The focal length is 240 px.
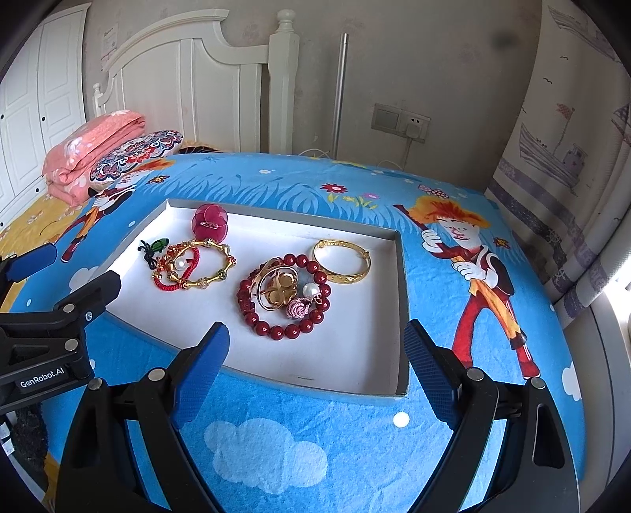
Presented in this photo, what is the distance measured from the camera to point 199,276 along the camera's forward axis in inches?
8.75

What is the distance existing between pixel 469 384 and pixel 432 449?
0.394 feet

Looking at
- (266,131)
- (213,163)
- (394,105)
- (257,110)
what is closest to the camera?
(213,163)

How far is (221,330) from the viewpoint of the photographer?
101mm

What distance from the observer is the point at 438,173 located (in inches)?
27.30

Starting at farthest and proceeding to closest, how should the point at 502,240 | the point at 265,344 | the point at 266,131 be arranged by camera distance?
the point at 266,131
the point at 502,240
the point at 265,344

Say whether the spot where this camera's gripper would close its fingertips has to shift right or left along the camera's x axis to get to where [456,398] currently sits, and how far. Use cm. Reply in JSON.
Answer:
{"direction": "right", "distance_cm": 4.4}

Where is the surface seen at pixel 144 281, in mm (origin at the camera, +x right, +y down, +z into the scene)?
(-182, 22, 210)

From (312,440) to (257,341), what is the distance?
0.09m

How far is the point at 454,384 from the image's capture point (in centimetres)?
6.3

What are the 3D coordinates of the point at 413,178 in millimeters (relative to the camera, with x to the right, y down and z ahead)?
(195, -167, 445)

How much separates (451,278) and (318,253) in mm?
157

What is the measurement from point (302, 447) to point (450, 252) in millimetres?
275

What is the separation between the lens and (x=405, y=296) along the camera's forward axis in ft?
0.62

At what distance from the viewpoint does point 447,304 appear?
22.3 cm

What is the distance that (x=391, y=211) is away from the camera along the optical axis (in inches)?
13.45

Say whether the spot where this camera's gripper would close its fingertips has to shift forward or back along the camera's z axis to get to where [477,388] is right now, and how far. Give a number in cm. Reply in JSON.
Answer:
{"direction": "back", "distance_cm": 7.1}

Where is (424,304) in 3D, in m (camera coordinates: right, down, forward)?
(0.106, 0.043, 0.223)

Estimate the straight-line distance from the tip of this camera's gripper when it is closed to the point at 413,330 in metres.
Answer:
0.05

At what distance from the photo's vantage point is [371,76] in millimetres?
567

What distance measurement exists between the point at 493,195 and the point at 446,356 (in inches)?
22.36

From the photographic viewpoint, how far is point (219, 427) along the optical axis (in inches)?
5.12

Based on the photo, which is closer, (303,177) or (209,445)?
(209,445)

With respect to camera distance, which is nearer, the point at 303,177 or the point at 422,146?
the point at 303,177

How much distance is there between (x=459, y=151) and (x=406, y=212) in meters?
0.50

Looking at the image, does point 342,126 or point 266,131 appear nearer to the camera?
point 342,126

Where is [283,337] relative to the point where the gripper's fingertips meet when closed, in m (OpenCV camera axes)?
(-0.028, 0.025, 0.057)
